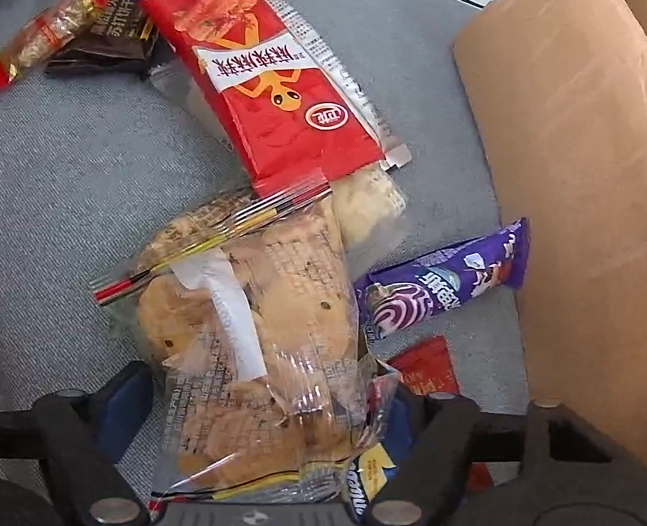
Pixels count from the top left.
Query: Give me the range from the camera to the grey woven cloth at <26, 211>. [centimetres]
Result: 16.7
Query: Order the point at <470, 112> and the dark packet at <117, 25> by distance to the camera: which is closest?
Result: dark packet at <117, 25>
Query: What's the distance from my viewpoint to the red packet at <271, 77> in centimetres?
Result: 19.2
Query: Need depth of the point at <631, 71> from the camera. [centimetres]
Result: 17.4
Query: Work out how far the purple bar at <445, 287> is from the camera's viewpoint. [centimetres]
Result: 20.6
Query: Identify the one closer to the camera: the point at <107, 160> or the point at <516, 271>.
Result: point at <107, 160>
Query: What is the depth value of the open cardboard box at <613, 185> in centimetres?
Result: 19.2
